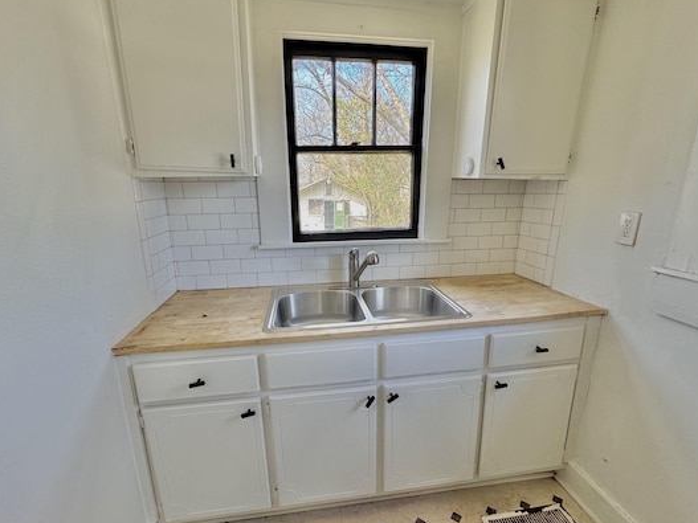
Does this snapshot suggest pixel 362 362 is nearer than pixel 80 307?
No

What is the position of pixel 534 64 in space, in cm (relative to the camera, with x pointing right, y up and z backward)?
(80, 84, -151)

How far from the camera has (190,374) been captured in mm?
1259

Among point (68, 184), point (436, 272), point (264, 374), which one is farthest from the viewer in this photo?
point (436, 272)

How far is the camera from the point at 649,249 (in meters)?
1.29

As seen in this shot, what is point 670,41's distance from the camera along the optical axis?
4.01ft

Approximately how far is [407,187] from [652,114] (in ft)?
3.40

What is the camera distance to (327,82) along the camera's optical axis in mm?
1762

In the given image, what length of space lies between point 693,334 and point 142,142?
2105 millimetres

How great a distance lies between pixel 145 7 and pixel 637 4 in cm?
182

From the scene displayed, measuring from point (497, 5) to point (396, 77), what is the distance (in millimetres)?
519

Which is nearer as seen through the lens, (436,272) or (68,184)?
(68,184)

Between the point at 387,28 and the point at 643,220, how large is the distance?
140 cm

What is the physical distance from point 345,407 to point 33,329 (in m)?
1.02

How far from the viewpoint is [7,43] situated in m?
0.86

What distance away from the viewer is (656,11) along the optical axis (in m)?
1.27

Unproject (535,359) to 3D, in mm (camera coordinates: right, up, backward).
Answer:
(826, -436, -1481)

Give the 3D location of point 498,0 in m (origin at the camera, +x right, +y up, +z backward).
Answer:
(0.62, 1.06, -1.46)

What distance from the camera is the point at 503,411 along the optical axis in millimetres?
1507

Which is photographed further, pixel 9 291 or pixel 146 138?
pixel 146 138

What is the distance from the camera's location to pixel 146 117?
1.36m

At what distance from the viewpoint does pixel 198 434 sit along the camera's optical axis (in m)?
1.31

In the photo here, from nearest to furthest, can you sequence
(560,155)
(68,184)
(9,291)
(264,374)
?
(9,291) < (68,184) < (264,374) < (560,155)
